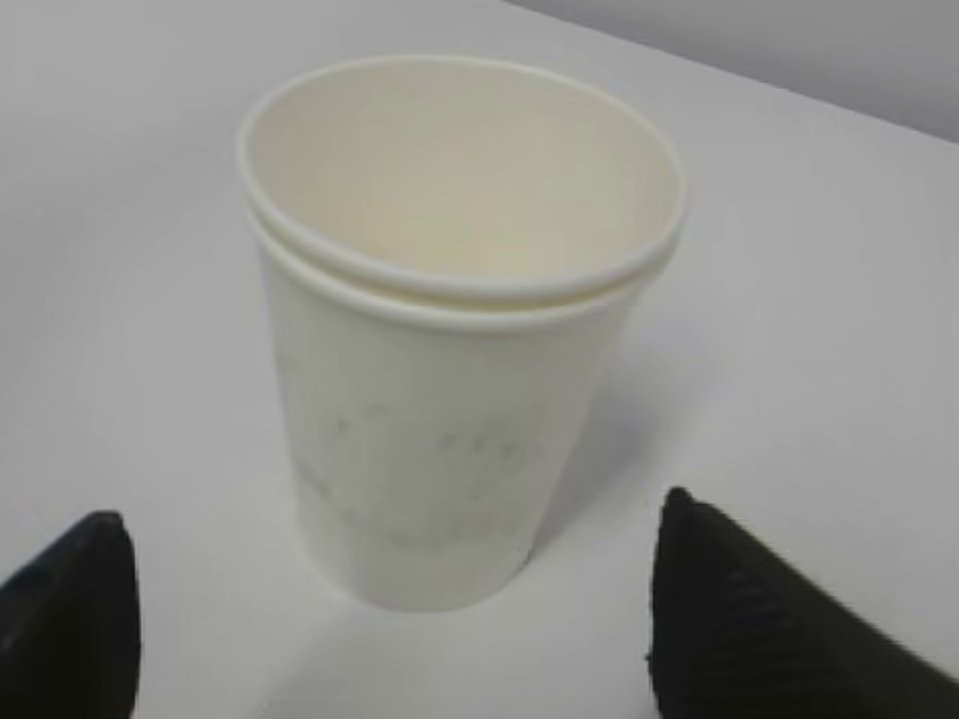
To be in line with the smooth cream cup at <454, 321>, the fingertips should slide 9 mm right.
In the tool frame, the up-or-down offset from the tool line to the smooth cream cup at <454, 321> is 20 mm up.
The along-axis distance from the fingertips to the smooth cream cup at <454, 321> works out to 34 mm.
